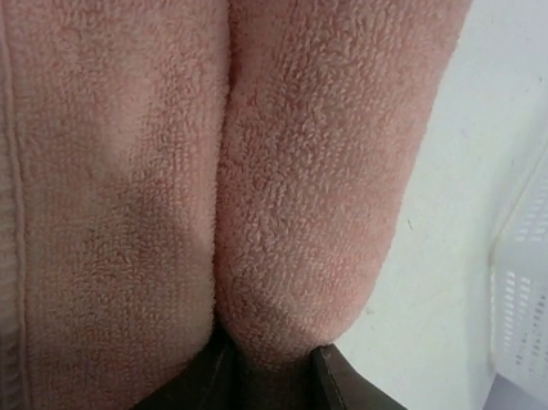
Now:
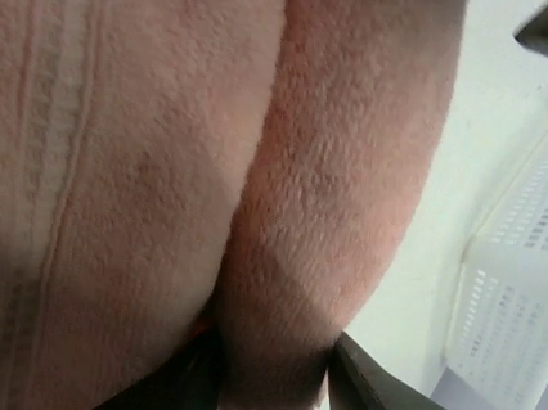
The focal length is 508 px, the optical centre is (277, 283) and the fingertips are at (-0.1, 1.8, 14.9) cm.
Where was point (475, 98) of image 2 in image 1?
[465, 107]
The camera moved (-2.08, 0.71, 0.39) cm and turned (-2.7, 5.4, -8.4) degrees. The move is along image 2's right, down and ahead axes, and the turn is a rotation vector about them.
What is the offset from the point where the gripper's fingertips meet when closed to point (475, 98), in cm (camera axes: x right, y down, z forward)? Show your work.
In image 1: (465, 107)
Lens distortion: small
Corrected for the turn = (465, 107) rotated by (2.7, -5.4, 8.4) degrees = (440, 112)
Disparity in x = 440 − 475 = -35 px
Pixels from centre = 440 − 277 = 163 px
Depth = (focal length × move right − pixels from centre × move ahead) / disparity = (508 × (-2.08) − 163 × 0.39) / (-35) = (-1056.64 − 63.57) / (-35) = -1120.21 / (-35) = 32.0 cm
Right of the camera ≈ 12.6 cm
Down from the camera ≈ -11.8 cm
From the fingertips = (right, down, depth) − fingertips = (12.6, -11.8, 32.0) − (-0.1, 1.8, 14.9) = (12.7, -13.6, 17.1) cm
Between the fingers? no
